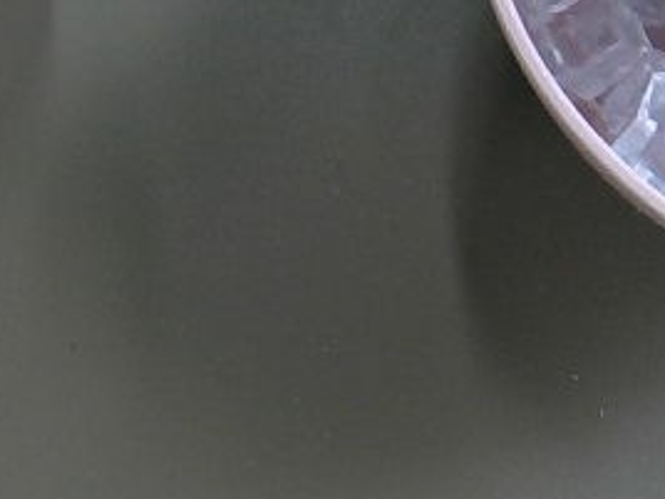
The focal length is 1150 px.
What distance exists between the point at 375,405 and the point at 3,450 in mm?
108

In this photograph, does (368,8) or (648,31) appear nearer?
(648,31)

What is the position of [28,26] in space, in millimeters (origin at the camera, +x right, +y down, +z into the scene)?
(-91, -67, 340)

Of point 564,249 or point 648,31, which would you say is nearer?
point 648,31

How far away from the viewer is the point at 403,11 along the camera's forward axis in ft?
1.083

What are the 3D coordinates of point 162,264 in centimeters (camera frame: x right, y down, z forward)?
(-4.9, 0.4, 32.8)

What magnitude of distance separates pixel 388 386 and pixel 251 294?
0.046 m

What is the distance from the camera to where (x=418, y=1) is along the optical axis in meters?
0.330

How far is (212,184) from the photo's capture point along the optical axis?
0.329m

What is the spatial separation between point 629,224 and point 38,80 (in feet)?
0.573

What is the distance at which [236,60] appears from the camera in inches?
13.11

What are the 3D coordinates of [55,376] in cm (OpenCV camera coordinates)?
(-8.0, 3.7, 32.6)

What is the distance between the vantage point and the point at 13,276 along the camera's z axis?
0.331 meters

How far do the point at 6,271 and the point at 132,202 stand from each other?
0.043m

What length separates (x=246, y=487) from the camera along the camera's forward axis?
317 millimetres

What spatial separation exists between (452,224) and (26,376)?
0.425ft

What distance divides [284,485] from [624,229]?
116mm

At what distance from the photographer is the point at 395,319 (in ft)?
1.049

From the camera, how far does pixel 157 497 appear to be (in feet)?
1.047

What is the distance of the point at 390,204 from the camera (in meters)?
0.324

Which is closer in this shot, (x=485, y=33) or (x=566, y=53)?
(x=566, y=53)
